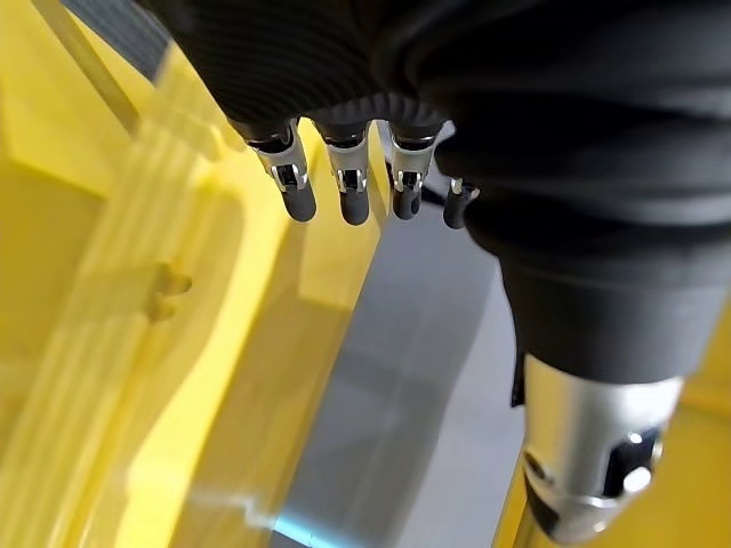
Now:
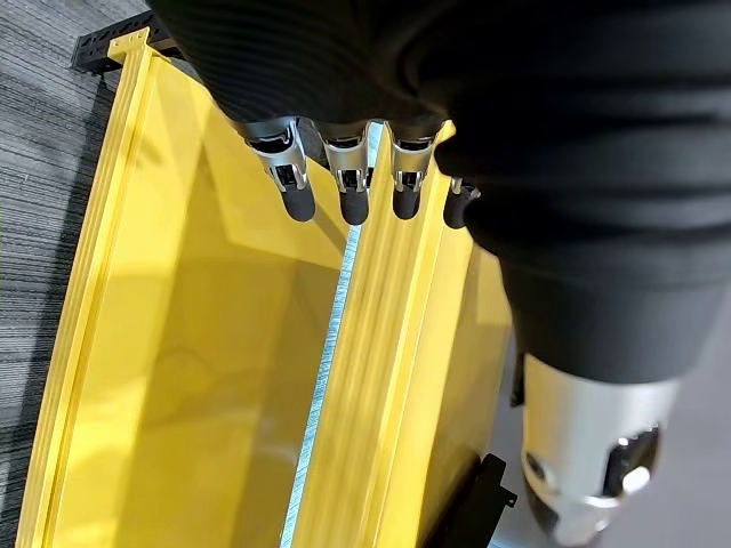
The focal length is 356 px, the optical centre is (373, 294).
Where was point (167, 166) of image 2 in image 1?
out of view
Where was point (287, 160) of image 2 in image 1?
on the gripper
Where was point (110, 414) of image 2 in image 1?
out of view
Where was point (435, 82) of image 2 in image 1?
on the gripper
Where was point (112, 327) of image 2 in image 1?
out of view
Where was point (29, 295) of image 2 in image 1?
out of view
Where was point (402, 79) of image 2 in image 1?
on the gripper
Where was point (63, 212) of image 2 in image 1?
out of view
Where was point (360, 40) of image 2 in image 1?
on the gripper
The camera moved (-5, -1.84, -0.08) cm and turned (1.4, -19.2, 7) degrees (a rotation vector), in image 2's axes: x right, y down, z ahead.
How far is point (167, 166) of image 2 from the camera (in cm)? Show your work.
In image 1: out of view, so can't triangulate
Depth ~ 34.6 cm
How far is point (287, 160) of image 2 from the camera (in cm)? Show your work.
In image 1: it moves with the camera, so can't triangulate
Depth ~ 12.7 cm
